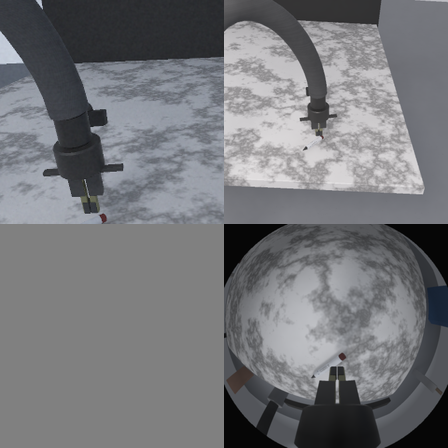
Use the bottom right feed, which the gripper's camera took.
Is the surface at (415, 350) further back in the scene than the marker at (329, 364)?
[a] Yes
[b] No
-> [a]
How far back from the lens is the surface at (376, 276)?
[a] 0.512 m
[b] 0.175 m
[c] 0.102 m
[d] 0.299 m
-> [c]
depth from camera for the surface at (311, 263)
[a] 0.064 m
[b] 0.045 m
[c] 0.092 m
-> [c]
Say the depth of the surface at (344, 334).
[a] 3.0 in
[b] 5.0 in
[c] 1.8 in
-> [b]
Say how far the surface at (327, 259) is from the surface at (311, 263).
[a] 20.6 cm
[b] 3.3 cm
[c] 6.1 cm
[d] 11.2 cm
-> [b]
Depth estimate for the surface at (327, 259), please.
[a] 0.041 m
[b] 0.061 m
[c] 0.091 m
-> [c]
